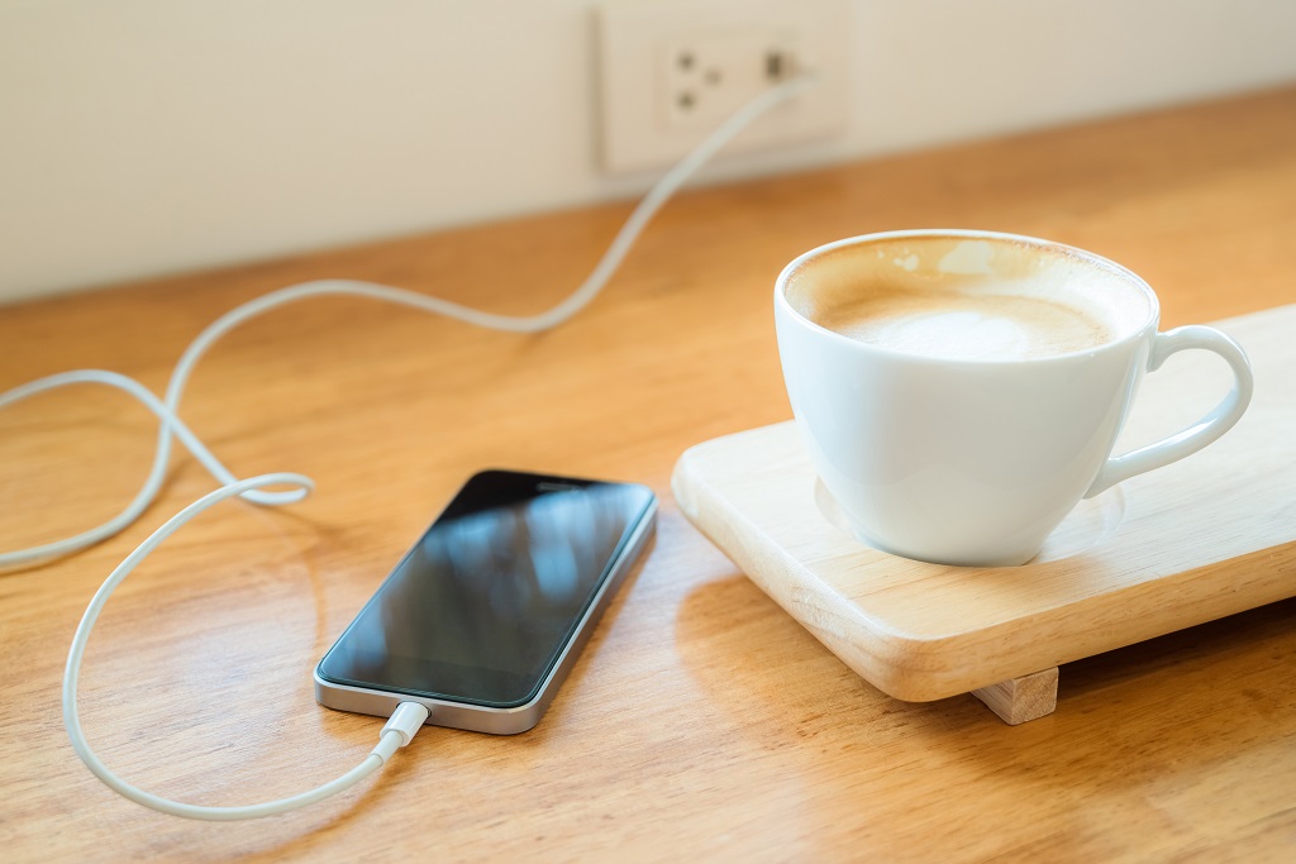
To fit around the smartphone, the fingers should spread 5.7 cm.
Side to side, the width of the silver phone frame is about 5.4 cm.
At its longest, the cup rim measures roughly 10.1 cm.
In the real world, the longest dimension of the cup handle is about 5.5 cm.
